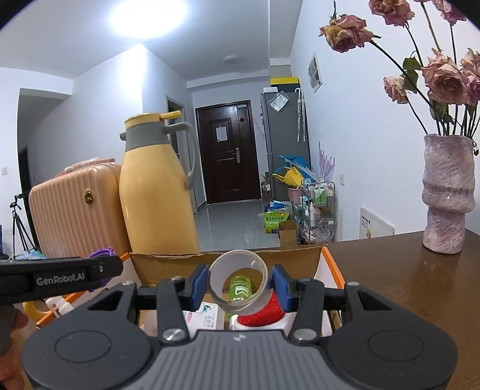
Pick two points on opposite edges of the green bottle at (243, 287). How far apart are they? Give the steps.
Actual size ~ 3.0 cm
Edge pixels: (229, 288), (251, 287)
Apparent size = sqrt((251 - 229)**2 + (288 - 287)**2) = 22 px
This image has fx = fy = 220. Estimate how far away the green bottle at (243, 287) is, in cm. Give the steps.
Depth = focal length * actual size / apparent size = 220 * 3.0 / 22 = 30.0 cm
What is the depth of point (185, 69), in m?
3.294
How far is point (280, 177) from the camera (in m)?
2.628
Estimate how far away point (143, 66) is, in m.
2.216
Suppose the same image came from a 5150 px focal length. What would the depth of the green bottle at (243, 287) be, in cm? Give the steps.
Depth = focal length * actual size / apparent size = 5150 * 3.0 / 22 = 702.3 cm
